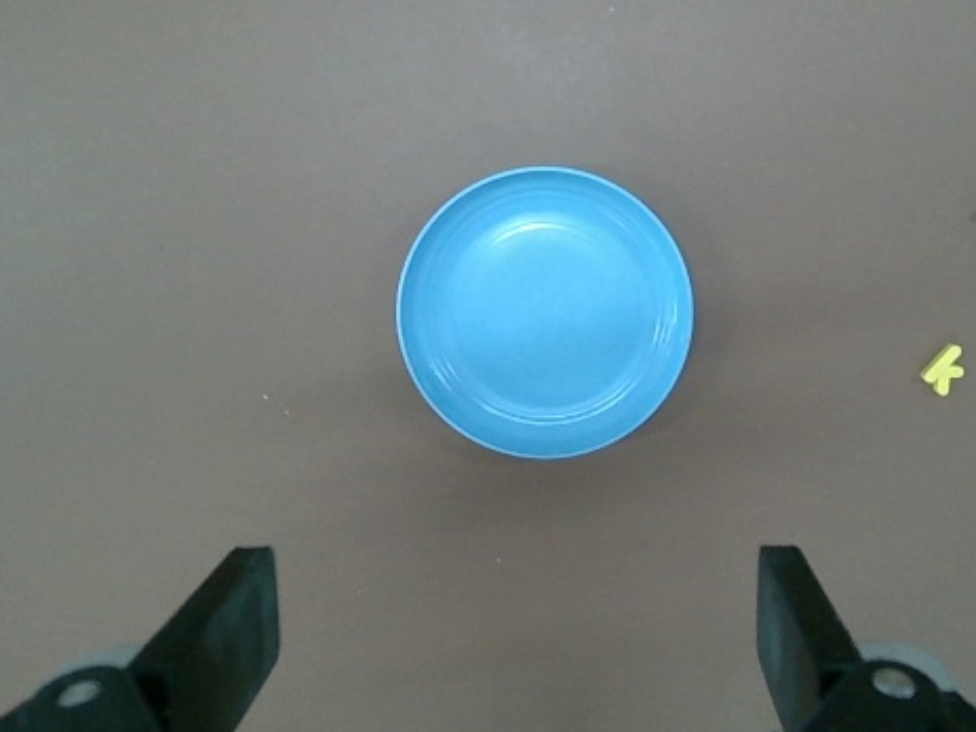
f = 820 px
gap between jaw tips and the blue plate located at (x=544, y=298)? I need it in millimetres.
Approximately 398 millimetres.

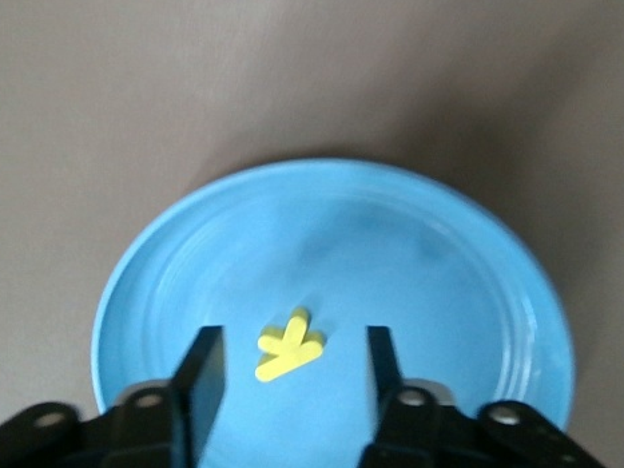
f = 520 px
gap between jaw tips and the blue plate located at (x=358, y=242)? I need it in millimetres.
Approximately 59 millimetres.

